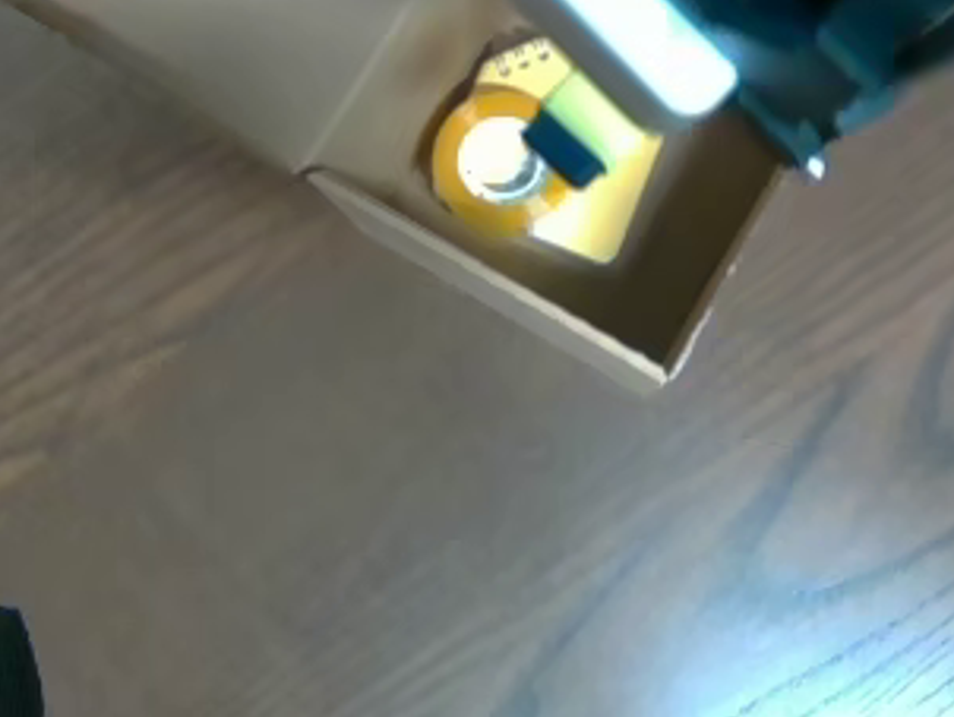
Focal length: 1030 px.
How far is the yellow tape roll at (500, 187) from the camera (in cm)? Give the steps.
True size ≈ 5.6 cm
Opposite edges: (468, 99), (520, 231)
Size in pixels = √((520 − 468)² + (231 − 99)²) = 142 px
Distance from the camera = focal length × true size / size in pixels = 1030 × 5.6 / 142 = 40.6 cm
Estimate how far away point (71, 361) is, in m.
0.433
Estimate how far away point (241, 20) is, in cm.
34.7
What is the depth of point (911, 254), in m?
0.414
